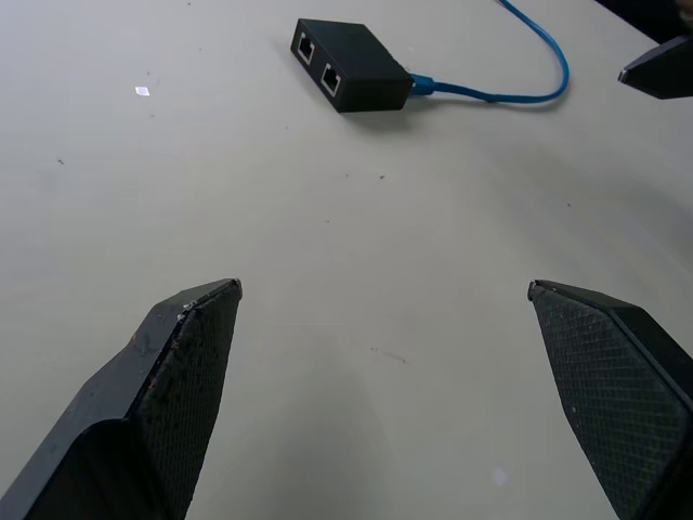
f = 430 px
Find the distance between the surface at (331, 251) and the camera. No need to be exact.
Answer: 17 centimetres
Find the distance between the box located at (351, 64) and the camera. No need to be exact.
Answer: 22 centimetres
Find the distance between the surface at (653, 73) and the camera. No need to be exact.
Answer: 21 centimetres
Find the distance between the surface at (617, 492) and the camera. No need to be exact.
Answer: 7 centimetres
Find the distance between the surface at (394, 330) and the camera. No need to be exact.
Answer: 16 centimetres
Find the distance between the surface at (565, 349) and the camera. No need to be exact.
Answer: 9 centimetres
